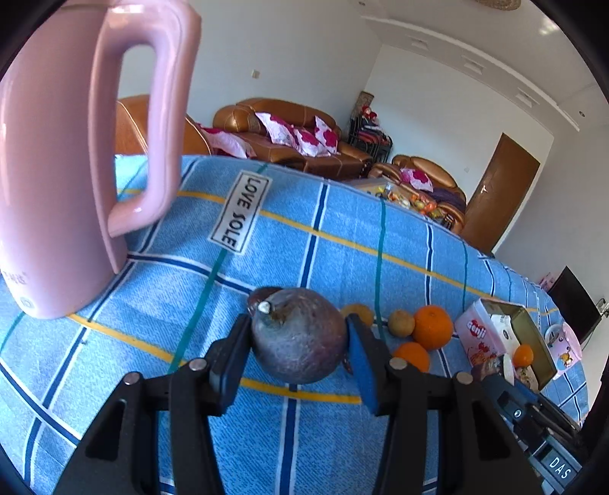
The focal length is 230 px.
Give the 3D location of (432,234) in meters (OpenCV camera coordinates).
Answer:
(0.184, -0.035, 0.280)

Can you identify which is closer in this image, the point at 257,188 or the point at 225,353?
the point at 225,353

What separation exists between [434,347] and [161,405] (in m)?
0.22

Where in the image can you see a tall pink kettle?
[56,171]

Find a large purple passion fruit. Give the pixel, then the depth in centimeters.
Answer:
[298, 335], 9.3 centimeters

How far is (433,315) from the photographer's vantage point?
189 millimetres

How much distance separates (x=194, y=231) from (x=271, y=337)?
148mm

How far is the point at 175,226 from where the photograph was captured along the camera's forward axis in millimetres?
199

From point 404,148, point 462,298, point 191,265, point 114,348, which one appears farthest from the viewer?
point 404,148

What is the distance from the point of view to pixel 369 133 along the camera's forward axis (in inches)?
126.57

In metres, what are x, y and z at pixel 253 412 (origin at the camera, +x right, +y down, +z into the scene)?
(-0.026, 0.089, 0.114)

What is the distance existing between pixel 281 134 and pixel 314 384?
2.10 metres

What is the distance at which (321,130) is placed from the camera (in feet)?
8.45

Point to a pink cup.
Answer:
[567, 343]

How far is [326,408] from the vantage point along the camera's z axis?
13.1cm

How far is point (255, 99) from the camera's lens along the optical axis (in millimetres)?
2003

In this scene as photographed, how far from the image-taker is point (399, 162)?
324.6cm

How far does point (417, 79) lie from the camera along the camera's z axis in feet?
9.04

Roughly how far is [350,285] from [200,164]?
0.21 m

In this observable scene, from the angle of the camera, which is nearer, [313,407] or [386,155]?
[313,407]
